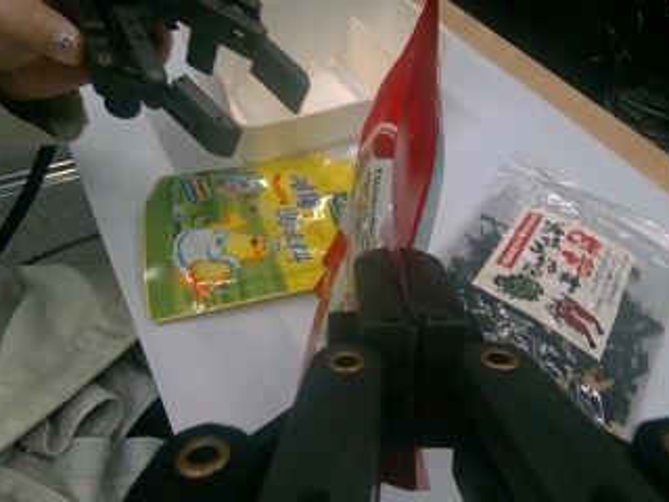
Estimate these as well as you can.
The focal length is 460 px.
Q1. I'd like the distance from the camera to point column 437, row 461. In millimeters, please.
A1. 277 millimeters.

Q2. I'd like the distance from the camera to point column 575, row 392. In millimeters, please.
A2. 283 millimeters.

Q3. I'd like the distance from the camera to point column 147, row 80. In millimeters, please.
A3. 240 millimeters.

Q4. I'd like the distance from the camera to point column 567, row 201. In millimeters, please.
A4. 401 millimeters.

Q5. I'd like the distance from the camera to point column 99, row 206. In millimeters, please.
A5. 393 millimeters.

Q6. I'd like the distance from the camera to point column 143, row 385. In millimeters, please.
A6. 352 millimeters.

